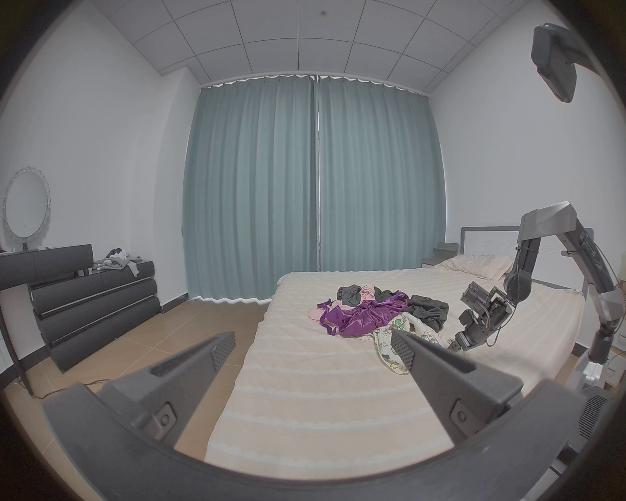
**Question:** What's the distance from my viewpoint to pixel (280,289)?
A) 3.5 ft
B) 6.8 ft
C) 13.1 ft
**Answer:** A

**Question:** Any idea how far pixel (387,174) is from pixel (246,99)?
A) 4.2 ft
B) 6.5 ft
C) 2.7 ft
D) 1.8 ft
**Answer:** B

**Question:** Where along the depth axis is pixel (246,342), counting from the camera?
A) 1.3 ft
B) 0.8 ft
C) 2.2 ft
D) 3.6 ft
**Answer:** D

